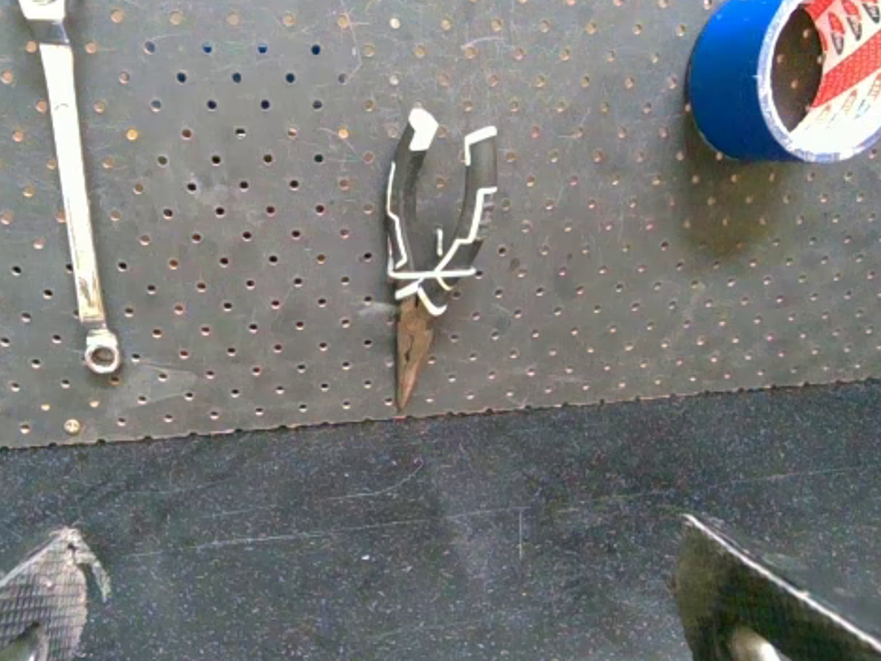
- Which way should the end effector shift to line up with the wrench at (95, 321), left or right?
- Looks like left.
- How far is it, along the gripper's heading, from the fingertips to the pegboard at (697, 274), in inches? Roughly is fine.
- The pegboard at (697, 274): 12 inches.
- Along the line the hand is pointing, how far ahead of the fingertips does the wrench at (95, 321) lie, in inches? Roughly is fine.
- 8 inches more.
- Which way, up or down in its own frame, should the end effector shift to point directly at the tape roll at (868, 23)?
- Move the gripper up.
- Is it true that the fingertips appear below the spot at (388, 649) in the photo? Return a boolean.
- False.
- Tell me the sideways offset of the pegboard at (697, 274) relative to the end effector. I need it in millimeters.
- Maybe 188 millimeters to the right.
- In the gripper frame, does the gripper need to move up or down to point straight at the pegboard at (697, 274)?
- Shift down.
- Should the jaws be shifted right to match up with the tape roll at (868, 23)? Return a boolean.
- true
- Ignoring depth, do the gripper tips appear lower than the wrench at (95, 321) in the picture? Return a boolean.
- True.
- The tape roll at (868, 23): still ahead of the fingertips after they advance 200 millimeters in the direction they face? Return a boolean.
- true
